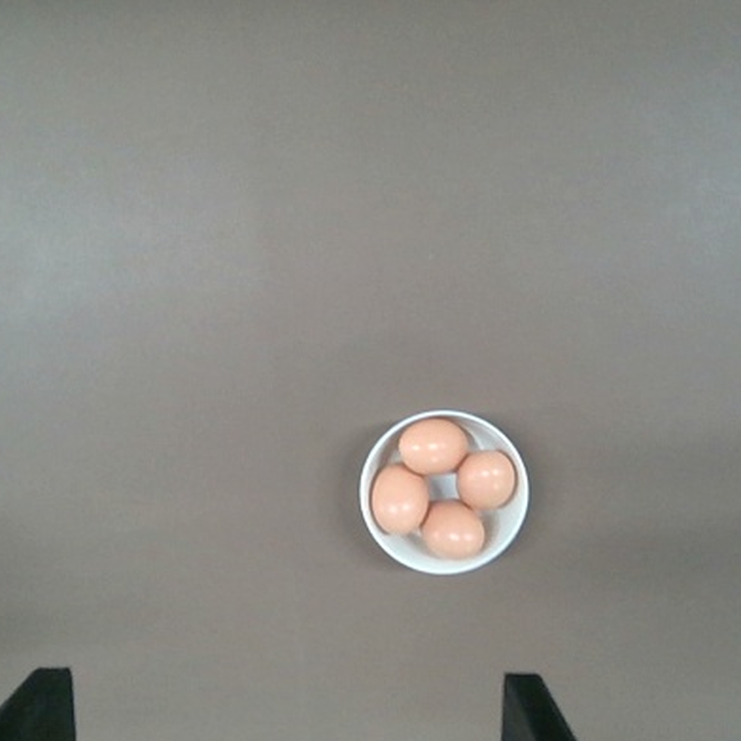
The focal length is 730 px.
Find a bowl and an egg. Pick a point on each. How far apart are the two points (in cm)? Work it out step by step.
Bowl: at (503, 522), depth ≈ 53.1 cm
Egg: at (399, 490), depth ≈ 52.1 cm
Offset in the image plane ≈ 8.0 cm
Depth offset = 53.1 − 52.1 = 1.0 cm
Straight-line distance = √(offset in the image plane² + depth offset²) = √(8.0² + 1.0²) = 8.1 cm
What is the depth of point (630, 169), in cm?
52.4
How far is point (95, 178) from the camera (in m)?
0.55
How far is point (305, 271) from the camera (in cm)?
55.1
